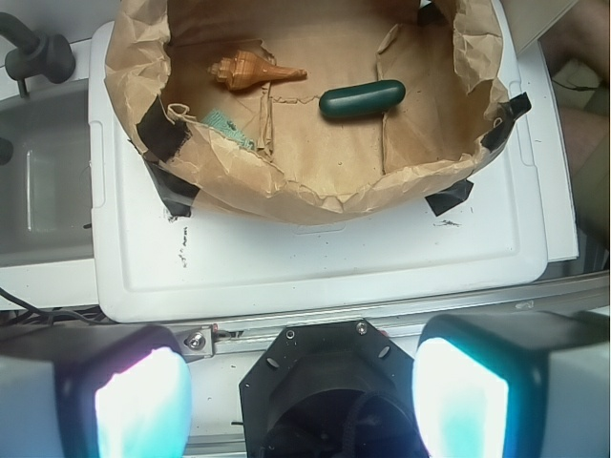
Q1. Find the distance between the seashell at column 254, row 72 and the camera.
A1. approx. 0.27 meters

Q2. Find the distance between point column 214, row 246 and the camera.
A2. approx. 0.28 meters

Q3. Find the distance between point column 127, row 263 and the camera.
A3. approx. 0.28 meters

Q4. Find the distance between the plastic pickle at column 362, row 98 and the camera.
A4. approx. 0.27 meters

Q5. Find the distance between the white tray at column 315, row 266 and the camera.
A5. approx. 0.28 meters

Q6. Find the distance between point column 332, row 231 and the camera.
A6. approx. 0.28 meters

